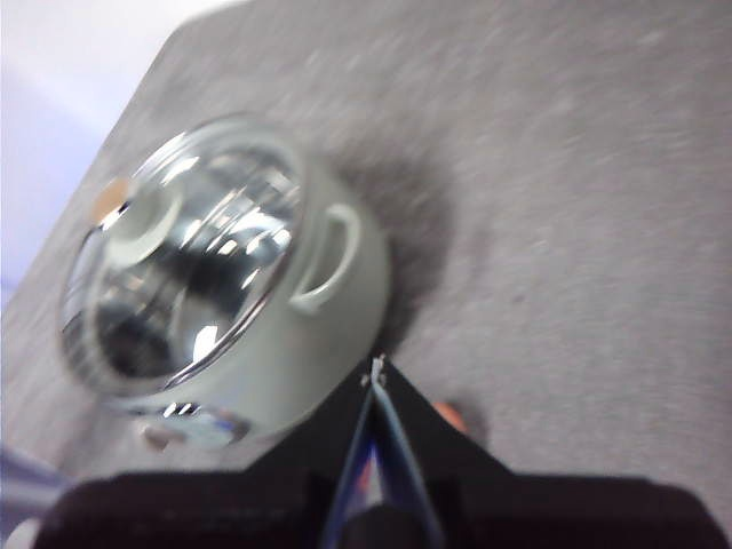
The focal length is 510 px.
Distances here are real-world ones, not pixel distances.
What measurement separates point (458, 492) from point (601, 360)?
11.91 inches

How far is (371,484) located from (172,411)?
0.453 ft

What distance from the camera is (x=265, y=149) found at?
0.41 metres

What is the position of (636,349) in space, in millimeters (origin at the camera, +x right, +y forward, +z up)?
(162, 322, -48)

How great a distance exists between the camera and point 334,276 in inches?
12.23

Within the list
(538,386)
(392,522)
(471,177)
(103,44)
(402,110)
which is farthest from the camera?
(103,44)

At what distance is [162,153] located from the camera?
43.5cm

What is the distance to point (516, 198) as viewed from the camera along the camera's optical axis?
1.372ft

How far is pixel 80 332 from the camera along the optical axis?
40.6 centimetres

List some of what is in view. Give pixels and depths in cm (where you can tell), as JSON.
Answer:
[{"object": "pot", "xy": [286, 365], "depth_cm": 34.4}, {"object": "egg", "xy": [452, 413]}]

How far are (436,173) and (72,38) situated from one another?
2.631 ft

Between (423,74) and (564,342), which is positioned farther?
(423,74)

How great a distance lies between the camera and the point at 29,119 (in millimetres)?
899

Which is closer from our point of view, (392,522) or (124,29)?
(392,522)

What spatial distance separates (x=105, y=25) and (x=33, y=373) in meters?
0.63

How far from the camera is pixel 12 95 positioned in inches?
34.63

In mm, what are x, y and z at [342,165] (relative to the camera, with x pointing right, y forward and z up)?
(-35, 548, 115)

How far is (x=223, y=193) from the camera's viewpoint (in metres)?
0.47
